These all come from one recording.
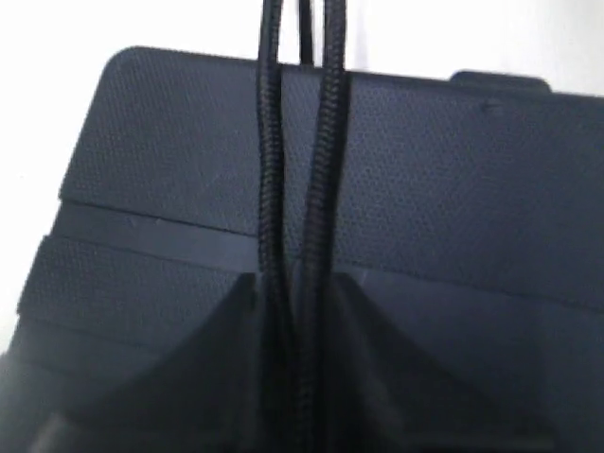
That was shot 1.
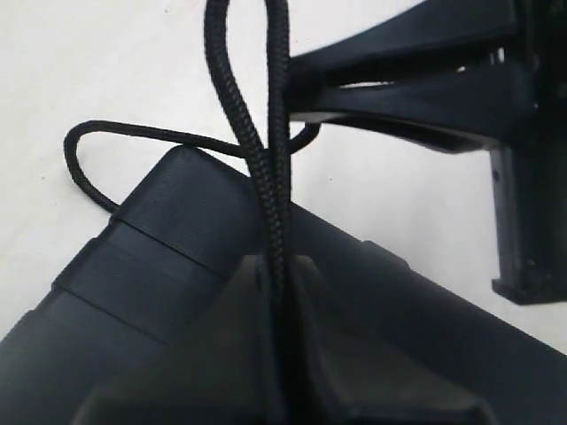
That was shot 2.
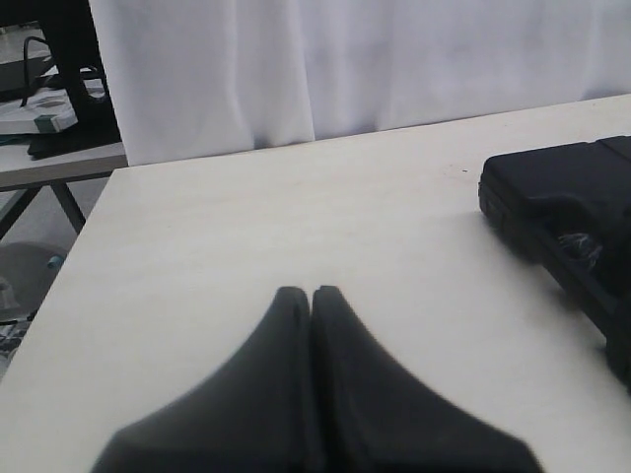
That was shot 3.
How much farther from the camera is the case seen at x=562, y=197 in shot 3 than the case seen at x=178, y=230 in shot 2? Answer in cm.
18.2

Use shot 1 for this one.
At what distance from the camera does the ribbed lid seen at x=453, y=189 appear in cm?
12.4

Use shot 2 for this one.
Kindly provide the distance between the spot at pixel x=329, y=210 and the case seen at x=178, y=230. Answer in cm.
13.8

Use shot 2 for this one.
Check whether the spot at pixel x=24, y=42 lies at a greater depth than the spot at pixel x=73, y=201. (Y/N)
Y.

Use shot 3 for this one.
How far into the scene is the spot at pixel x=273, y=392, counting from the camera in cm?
6.9

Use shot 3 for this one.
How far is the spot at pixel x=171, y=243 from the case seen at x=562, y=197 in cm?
36.8

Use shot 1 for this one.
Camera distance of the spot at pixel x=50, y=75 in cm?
23.5

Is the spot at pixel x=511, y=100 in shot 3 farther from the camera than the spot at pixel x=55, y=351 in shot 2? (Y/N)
Y.

